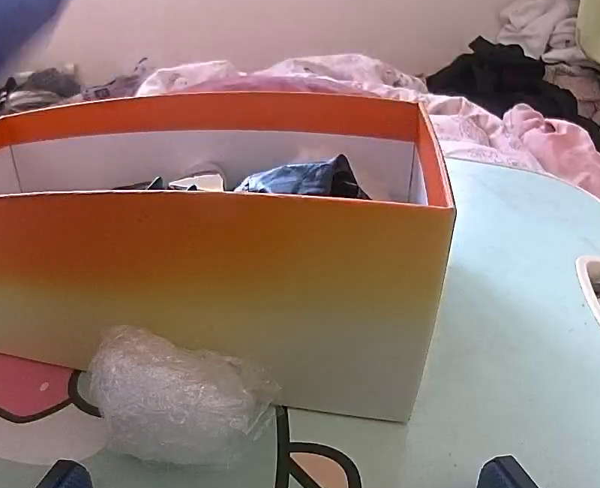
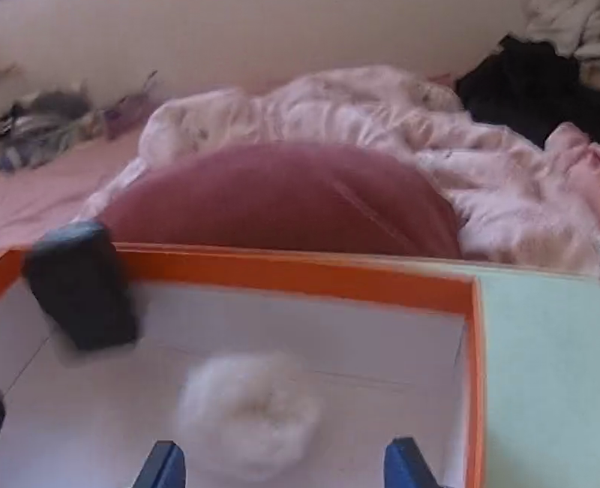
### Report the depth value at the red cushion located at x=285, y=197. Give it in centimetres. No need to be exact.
about 33 cm

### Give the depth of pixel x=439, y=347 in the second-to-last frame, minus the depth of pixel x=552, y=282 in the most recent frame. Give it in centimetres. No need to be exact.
-11 cm

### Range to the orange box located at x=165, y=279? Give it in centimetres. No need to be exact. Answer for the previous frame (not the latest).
about 11 cm

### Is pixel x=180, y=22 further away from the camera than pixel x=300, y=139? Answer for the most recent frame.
yes

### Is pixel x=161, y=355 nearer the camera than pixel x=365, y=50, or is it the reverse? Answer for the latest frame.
pixel x=161, y=355

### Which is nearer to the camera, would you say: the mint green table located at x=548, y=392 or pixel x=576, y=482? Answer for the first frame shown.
pixel x=576, y=482

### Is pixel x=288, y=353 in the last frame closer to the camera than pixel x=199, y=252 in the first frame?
no

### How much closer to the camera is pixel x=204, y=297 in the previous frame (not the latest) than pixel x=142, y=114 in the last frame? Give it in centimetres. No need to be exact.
115 cm

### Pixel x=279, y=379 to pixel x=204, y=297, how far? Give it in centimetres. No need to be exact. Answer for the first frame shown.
about 3 cm

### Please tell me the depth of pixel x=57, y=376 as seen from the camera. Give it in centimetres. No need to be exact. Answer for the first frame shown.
about 14 cm

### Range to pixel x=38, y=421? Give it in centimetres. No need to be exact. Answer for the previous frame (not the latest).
about 12 cm

